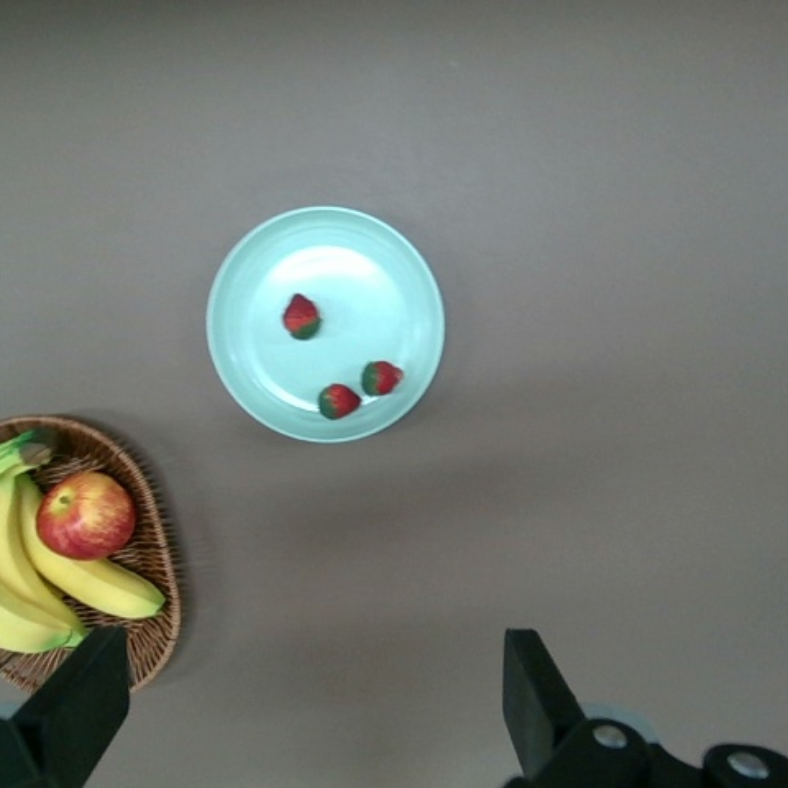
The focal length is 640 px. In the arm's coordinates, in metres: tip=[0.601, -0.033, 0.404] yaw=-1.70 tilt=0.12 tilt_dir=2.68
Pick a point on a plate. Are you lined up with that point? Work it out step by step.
Plate: pixel (373, 288)
Going straight down, the gripper lands at: (364, 382)
Gap right in the image: about 0.008 m
Gap up in the image: about 0.079 m
Image right, in the arm's axes = (cos(yaw), sin(yaw)) = (cos(-1.70), sin(-1.70)) = (-0.129, -0.992)
Image up, in the arm's axes = (-sin(yaw), cos(yaw)) = (0.992, -0.129)
Move = gap right * image right + gap up * image up = 0.008 * (-0.129, -0.992) + 0.079 * (0.992, -0.129) = (0.077, -0.018) m
Target = tip + move = (0.601, -0.033) + (0.077, -0.018) = (0.678, -0.051) m
Length of the move = sqrt(0.077^2 + (-0.018)^2) = 0.079 m
Lined up (within 0.02 m)? 0.079 >= 0.02, so no
